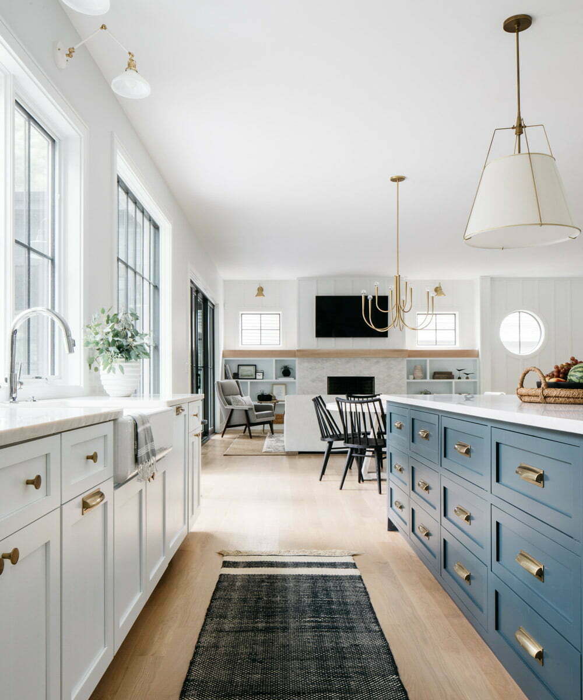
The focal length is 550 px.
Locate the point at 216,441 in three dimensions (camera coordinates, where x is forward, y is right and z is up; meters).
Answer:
(8.03, -1.10, -1.34)

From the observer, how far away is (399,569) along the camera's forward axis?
110 inches

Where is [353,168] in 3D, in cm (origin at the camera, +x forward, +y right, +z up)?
(443, 50, 147)

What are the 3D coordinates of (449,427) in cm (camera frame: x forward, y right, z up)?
(223, 65, -32)

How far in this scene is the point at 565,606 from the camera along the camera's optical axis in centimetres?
129

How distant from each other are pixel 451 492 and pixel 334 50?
219 cm

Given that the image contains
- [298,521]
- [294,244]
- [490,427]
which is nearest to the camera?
[490,427]

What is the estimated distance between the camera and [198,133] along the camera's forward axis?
3742mm

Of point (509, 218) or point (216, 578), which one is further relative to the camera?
point (216, 578)

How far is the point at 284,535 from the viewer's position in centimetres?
337

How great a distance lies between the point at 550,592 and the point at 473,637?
844 millimetres

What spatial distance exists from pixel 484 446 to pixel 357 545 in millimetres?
1584

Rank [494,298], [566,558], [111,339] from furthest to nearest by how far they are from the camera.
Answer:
[494,298] → [111,339] → [566,558]

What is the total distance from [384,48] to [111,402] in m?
2.16

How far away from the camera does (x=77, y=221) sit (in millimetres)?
2619

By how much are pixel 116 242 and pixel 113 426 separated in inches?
69.9

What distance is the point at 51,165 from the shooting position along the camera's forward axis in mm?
2541

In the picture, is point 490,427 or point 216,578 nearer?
point 490,427

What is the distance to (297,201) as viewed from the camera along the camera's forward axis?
5.29 meters

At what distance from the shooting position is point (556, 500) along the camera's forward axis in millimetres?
1354

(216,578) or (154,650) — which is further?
(216,578)

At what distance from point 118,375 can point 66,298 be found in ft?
1.49

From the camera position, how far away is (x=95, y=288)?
2.83 meters
